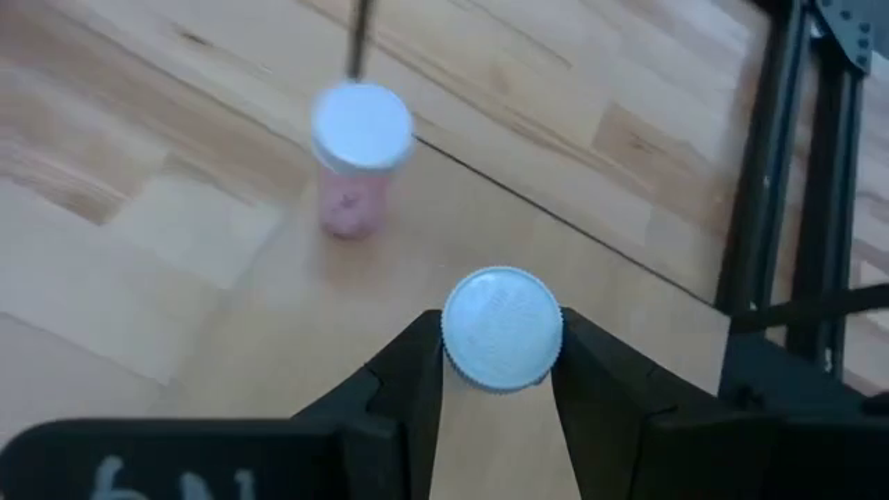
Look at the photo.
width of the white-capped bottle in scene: 2.5 centimeters
